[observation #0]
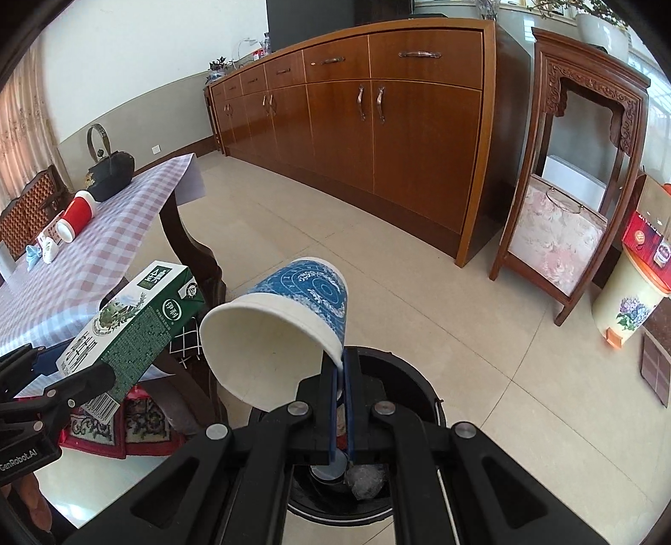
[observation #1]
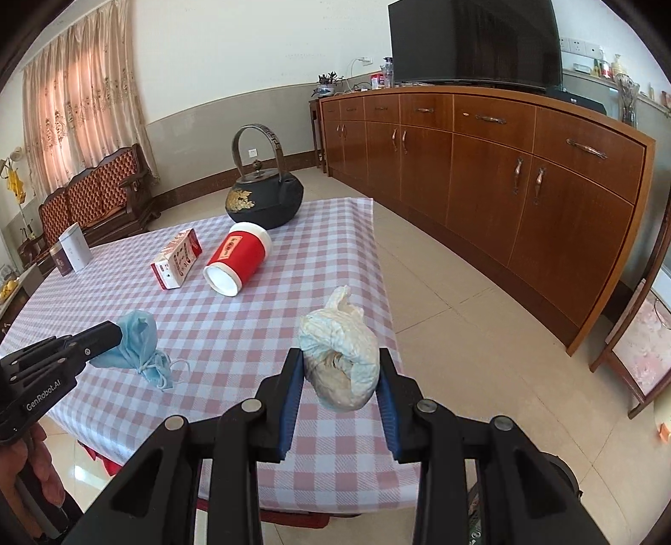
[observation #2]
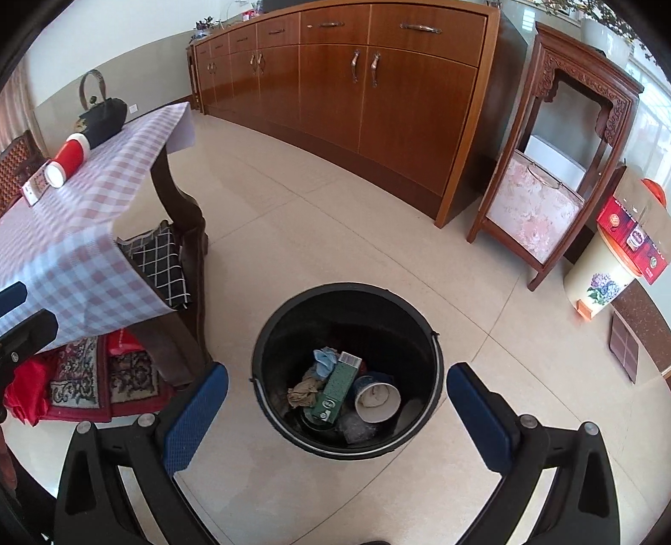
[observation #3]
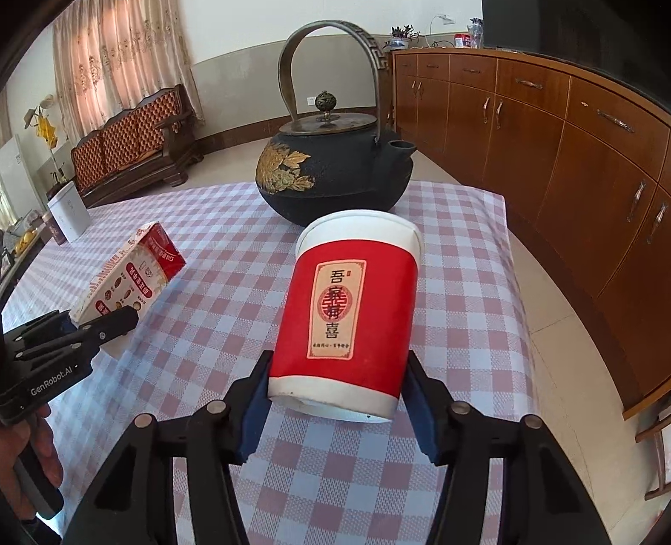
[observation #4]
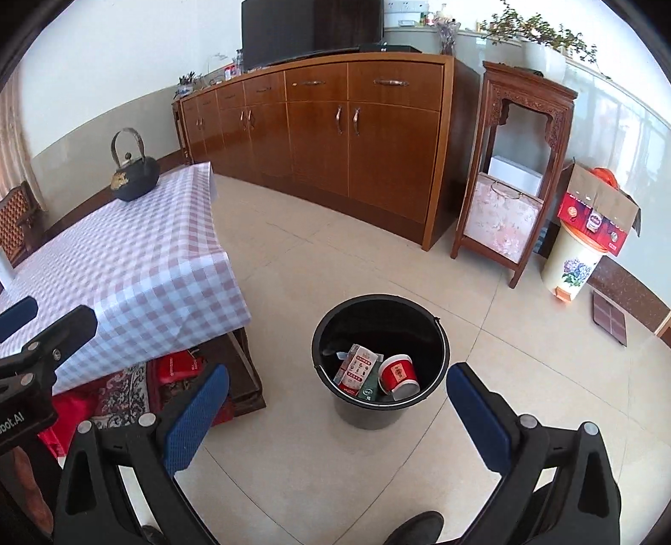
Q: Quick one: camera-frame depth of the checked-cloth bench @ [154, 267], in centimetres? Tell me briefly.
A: 27.5 cm or so.
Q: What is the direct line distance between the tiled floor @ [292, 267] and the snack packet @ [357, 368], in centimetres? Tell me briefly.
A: I'd say 55.7 cm.
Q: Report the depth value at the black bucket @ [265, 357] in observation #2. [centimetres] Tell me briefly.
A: Estimated at 31.9 cm.
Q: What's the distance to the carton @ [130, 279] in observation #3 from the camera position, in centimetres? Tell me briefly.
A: Around 15.2 cm.
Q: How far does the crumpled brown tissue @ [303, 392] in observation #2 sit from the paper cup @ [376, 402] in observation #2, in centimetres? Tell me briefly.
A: They're about 13.0 cm apart.
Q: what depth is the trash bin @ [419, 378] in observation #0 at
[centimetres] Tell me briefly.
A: About 30.9 cm from the camera.
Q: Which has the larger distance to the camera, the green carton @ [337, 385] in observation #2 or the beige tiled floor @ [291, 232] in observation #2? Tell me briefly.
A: The beige tiled floor is farther.
